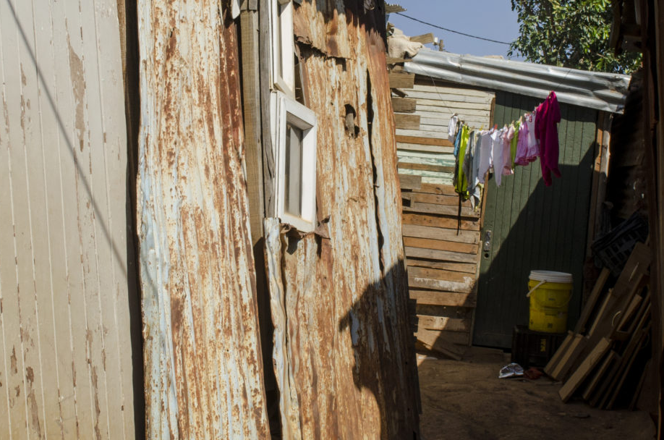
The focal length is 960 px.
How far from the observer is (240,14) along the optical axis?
5161 mm

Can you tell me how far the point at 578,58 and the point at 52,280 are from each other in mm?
17716

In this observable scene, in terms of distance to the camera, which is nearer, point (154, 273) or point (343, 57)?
point (154, 273)

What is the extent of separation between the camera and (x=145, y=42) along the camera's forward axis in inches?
162

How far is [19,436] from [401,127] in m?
10.9

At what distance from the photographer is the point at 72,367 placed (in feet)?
12.1

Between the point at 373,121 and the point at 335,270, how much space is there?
1650 mm

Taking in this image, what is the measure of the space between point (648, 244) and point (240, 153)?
5.22 m

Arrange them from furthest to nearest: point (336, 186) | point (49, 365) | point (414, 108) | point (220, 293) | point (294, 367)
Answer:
point (414, 108) > point (336, 186) > point (294, 367) > point (220, 293) > point (49, 365)

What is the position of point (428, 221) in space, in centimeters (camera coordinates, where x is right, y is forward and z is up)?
(136, 1385, -1)

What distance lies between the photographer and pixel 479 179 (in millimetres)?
13349

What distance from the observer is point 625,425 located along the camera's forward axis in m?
9.10

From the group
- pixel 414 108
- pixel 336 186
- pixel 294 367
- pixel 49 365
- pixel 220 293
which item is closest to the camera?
pixel 49 365

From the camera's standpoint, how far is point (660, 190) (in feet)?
18.7

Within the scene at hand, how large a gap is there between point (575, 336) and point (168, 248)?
26.3 feet

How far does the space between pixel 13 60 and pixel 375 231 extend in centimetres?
453

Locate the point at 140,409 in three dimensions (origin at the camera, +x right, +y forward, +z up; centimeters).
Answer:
(-81, 410, -80)

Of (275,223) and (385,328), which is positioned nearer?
(275,223)

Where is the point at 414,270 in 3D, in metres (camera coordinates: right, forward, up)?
(1.16, 13.90, -0.70)

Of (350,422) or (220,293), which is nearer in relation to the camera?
(220,293)

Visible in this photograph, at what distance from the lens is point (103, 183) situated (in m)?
3.95

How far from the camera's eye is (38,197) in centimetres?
354

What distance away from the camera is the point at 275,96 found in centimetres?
532
